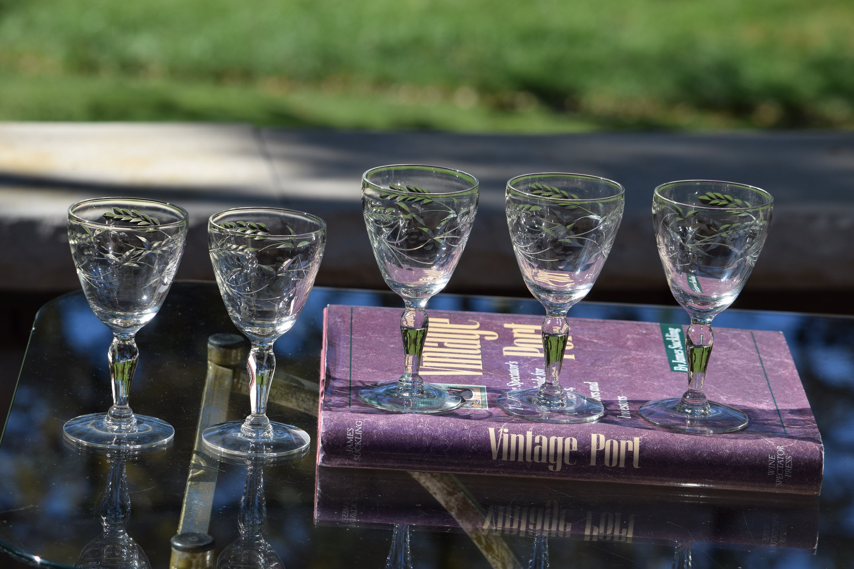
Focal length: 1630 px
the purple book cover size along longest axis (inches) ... 9.3
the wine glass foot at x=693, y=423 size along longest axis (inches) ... 2.0
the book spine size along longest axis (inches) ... 9.0
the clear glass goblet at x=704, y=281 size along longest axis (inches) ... 4.7
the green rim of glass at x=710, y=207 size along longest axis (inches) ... 2.3
